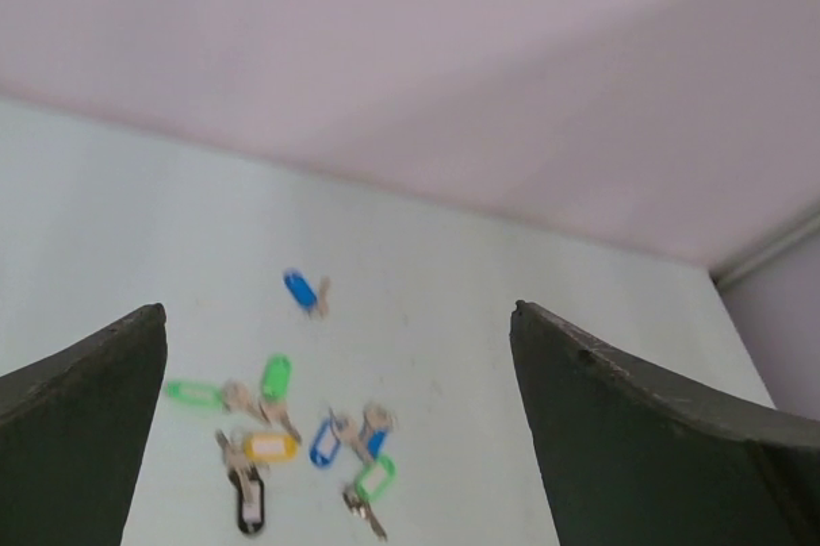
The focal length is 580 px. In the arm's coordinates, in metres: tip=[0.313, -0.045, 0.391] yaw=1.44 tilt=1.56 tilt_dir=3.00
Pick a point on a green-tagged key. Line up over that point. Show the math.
Green-tagged key: at (275, 380)
Spot straight below the gripper: below the image
Gap right in the image: about 0.074 m
Gap up in the image: about 0.175 m
Image right, in the arm's axes = (cos(yaw), sin(yaw)) = (cos(1.44), sin(1.44)) = (0.130, 0.991)
Image up, in the arm's axes = (-sin(yaw), cos(yaw)) = (-0.991, 0.130)
Move = gap right * image right + gap up * image up = 0.074 * (0.130, 0.991) + 0.175 * (-0.991, 0.130) = (-0.164, 0.096) m
Goal = tip + move = (0.313, -0.045) + (-0.164, 0.096) = (0.149, 0.051) m
Length of the move = sqrt((-0.164)^2 + 0.096^2) = 0.190 m
Lined up to begin with (within 0.02 m)? 0.190 >= 0.02, so no
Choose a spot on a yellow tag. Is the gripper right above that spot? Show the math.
Yellow tag: at (271, 448)
Spot straight below the gripper: below the image
Gap right in the image: about 0.075 m
Gap up in the image: about 0.110 m
Image right, in the arm's axes = (cos(yaw), sin(yaw)) = (cos(1.44), sin(1.44)) = (0.130, 0.991)
Image up, in the arm's axes = (-sin(yaw), cos(yaw)) = (-0.991, 0.130)
Move = gap right * image right + gap up * image up = 0.075 * (0.130, 0.991) + 0.110 * (-0.991, 0.130) = (-0.099, 0.089) m
Goal = tip + move = (0.313, -0.045) + (-0.099, 0.089) = (0.214, 0.044) m
Length of the move = sqrt((-0.099)^2 + 0.089^2) = 0.133 m
Lined up (within 0.02 m)? 0.133 >= 0.02, so no
